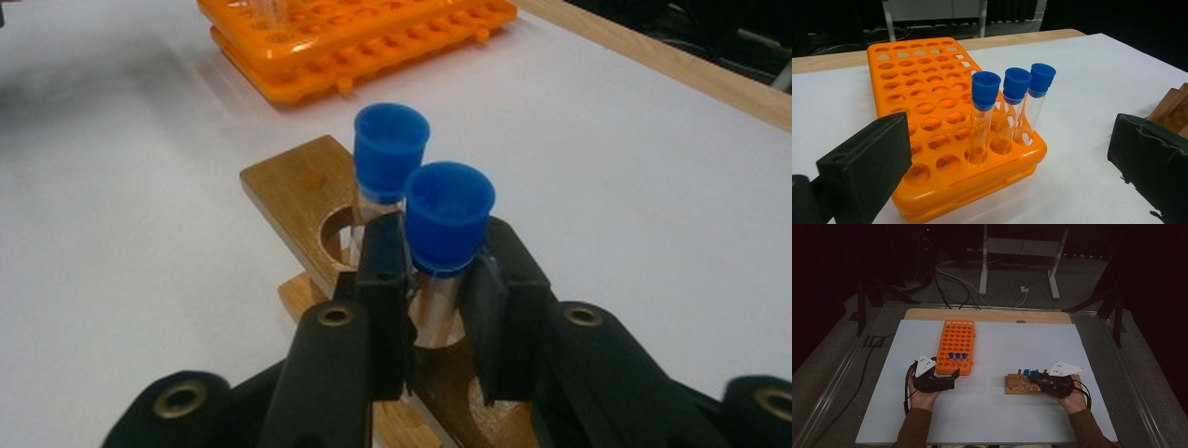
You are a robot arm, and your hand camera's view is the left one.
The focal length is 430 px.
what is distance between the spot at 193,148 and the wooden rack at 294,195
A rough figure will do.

Roughly 18 centimeters in a straight line.

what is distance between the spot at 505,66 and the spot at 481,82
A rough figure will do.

Roughly 3 centimeters in a straight line.

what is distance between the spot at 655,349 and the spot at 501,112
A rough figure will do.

Roughly 18 centimeters in a straight line.

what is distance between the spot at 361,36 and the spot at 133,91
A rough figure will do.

Roughly 18 centimeters in a straight line.

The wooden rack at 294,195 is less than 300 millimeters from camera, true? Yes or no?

yes

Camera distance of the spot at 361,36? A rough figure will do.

29 centimeters.

